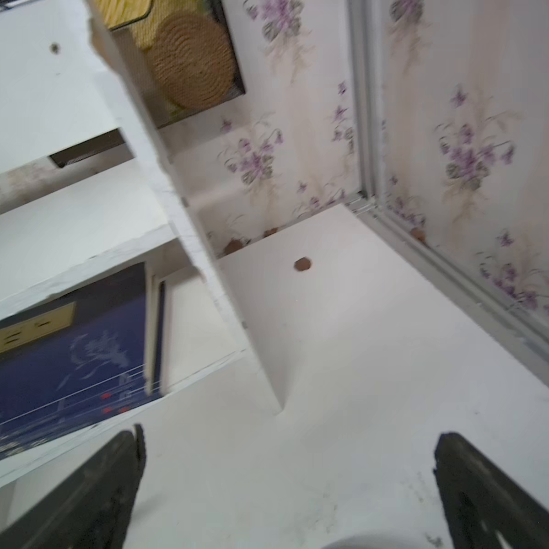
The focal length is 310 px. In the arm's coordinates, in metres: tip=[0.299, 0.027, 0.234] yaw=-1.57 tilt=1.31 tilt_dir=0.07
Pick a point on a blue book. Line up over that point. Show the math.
Blue book: pixel (57, 359)
Where the gripper would land: below the picture
Offset right in the picture ≈ -0.222 m
Offset up in the picture ≈ 0.113 m
Picture right, in the arm's axes = (cos(yaw), sin(yaw)) = (cos(-1.57), sin(-1.57)) = (0.001, -1.000)
Picture up, in the arm's axes = (-sin(yaw), cos(yaw)) = (1.000, 0.001)
Move = offset right × picture right + offset up × picture up = -0.222 × (0.001, -1.000) + 0.113 × (1.000, 0.001) = (0.113, 0.222) m
Target = tip + move = (0.299, 0.027) + (0.113, 0.222) = (0.412, 0.249) m
Distance to move = √(0.113² + 0.222²) = 0.249 m
Lined up to begin with (within 0.02 m)? 0.249 ≥ 0.02, so no
